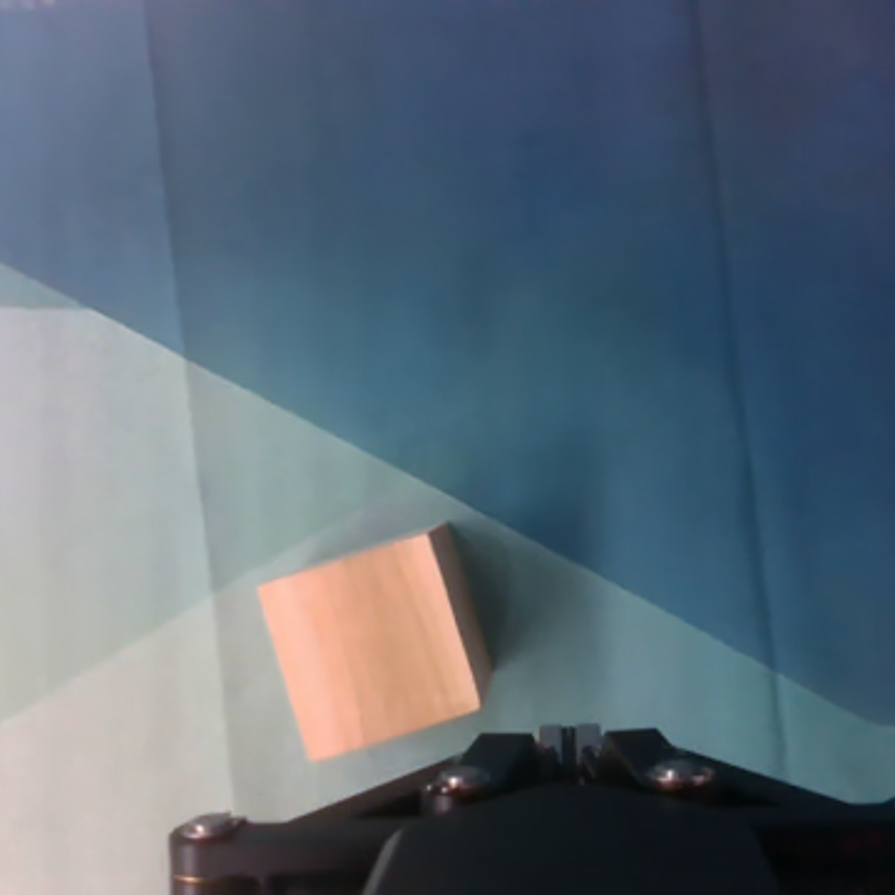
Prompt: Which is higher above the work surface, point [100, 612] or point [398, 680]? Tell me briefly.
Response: The one that's higher is point [398, 680].

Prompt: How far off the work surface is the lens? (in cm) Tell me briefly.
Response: The lens's height over the work surface is 41.8 cm.

